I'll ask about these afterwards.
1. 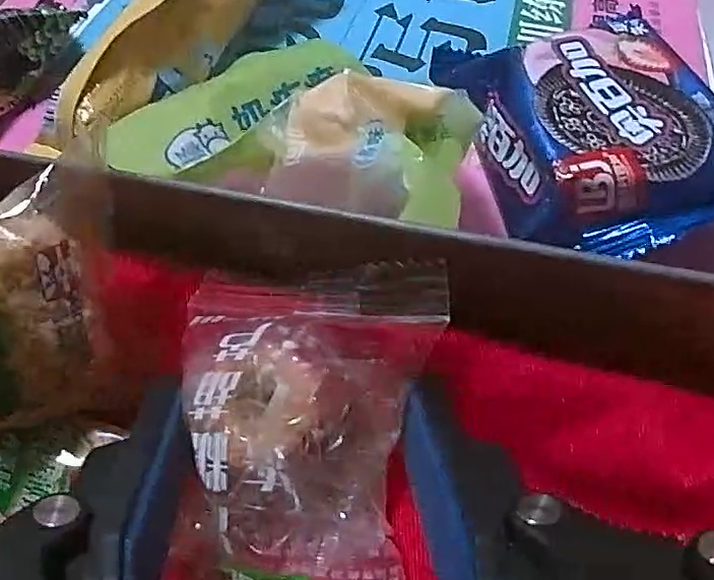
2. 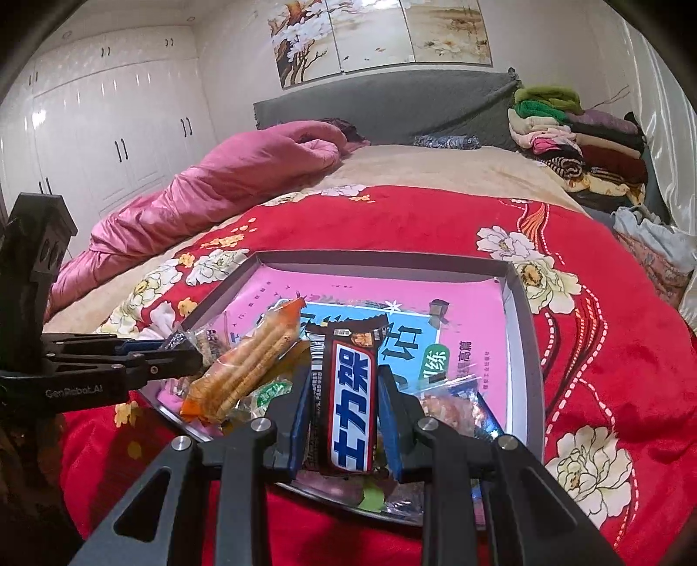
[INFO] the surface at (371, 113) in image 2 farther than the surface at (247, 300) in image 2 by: 130.0 centimetres
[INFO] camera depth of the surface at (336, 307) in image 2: 25.8 centimetres
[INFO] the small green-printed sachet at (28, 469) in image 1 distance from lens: 11.9 centimetres
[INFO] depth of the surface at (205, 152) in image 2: 219.1 centimetres
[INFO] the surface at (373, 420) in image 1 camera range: 11.2 centimetres
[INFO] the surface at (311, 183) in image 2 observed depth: 81.4 centimetres
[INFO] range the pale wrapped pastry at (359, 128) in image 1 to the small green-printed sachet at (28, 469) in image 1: 10.3 centimetres
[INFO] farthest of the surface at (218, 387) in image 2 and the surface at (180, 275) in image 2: the surface at (180, 275) in image 2
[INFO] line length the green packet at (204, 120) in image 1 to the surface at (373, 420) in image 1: 8.3 centimetres
